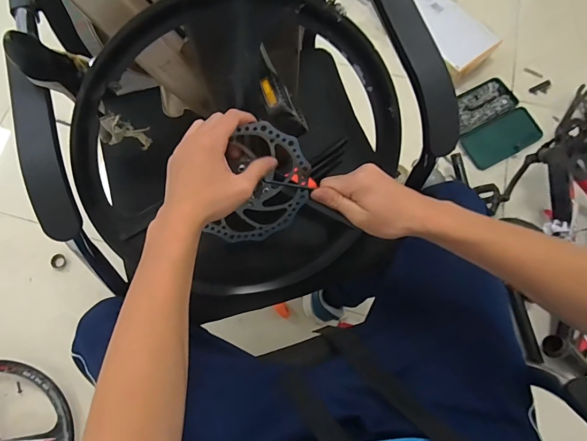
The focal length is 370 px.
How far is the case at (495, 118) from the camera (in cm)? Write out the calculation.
Endpoints: (473, 87), (511, 156)
Physical size ≈ 24.9 cm
Apparent size = √((511 − 473)² + (156 − 87)²) = 79 px
Depth = focal length × physical size / apparent size = 370 × 24.9 / 79 = 116.6 cm
